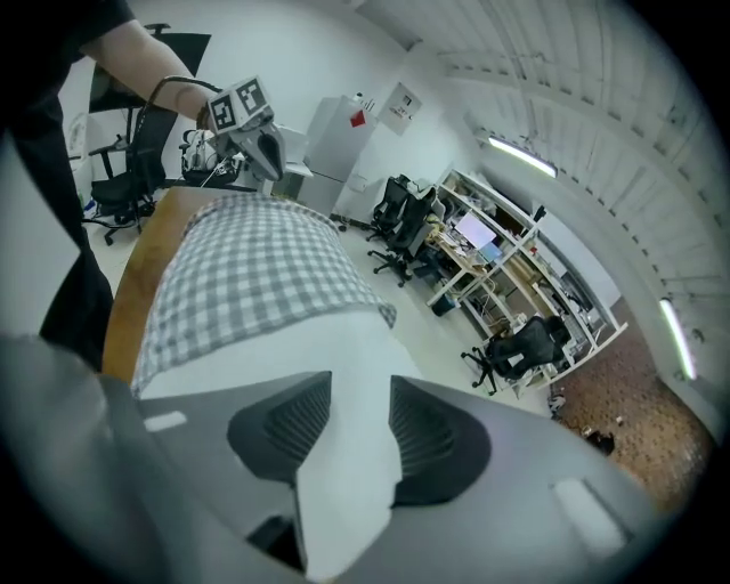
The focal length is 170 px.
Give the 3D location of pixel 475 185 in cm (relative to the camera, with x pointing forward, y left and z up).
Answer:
(243.8, -184.4, 179.7)

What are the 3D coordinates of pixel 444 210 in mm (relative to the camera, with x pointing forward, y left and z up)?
(1602, -784, 813)

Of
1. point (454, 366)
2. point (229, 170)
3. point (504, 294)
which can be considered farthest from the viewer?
point (504, 294)

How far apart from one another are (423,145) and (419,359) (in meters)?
2.71

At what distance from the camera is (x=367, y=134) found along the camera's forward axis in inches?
55.44

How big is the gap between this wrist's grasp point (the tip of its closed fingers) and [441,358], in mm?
1735

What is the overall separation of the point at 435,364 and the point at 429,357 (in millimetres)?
82

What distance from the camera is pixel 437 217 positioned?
64.43 inches

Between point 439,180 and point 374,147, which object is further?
point 439,180

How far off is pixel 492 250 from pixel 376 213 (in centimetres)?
159.1

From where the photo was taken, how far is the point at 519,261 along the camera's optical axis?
6.160 feet

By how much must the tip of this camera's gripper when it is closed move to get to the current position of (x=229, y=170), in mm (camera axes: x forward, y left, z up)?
(926, 1112, 1033)

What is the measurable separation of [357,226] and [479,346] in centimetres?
246.7

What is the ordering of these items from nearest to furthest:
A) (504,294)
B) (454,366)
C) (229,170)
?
(229,170), (454,366), (504,294)

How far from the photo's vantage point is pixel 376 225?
106.65 inches

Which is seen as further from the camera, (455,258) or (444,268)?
(444,268)

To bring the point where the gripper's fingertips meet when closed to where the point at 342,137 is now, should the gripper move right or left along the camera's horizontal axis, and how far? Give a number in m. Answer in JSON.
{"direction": "left", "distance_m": 0.225}

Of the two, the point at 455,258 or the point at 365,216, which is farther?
the point at 365,216

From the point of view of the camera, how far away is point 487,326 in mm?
2185

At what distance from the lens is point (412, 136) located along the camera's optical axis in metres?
1.81

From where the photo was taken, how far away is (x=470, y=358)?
5.838ft

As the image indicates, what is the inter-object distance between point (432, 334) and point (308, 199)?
1.96 m

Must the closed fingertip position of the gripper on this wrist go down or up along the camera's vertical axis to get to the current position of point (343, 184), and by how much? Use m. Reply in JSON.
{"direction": "up", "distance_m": 1.234}

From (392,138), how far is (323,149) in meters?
1.00

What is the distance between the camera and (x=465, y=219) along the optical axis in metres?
2.17

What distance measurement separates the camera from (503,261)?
200.4 cm

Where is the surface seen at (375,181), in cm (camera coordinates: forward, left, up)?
(216.6, -12.1, 148.5)
